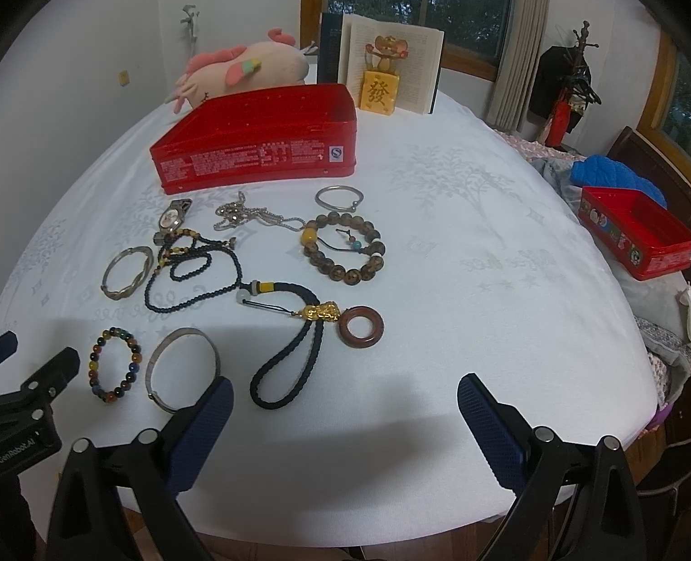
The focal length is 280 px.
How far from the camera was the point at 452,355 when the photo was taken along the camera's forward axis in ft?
0.563

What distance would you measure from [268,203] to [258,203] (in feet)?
0.037

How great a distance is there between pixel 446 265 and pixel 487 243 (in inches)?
2.41

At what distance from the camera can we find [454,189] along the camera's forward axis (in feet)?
0.991

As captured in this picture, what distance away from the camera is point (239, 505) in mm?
108

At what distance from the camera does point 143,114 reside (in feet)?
3.758

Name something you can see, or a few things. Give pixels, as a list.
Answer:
- flat bangle [182,369]
- braided cord [282,374]

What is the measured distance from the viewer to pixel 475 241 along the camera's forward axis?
9.64 inches

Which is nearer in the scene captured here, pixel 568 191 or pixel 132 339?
pixel 132 339

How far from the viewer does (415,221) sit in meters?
0.257

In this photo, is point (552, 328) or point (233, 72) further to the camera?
point (233, 72)

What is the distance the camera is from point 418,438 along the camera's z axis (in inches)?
5.43

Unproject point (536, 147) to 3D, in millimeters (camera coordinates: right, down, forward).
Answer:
(1294, -934, 1408)

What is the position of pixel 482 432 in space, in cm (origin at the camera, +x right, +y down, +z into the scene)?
(4.9, 5.4, 8.0)

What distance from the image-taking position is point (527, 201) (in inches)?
12.11

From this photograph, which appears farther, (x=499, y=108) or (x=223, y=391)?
(x=499, y=108)

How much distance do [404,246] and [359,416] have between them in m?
0.145

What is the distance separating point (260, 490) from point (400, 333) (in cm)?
13.4
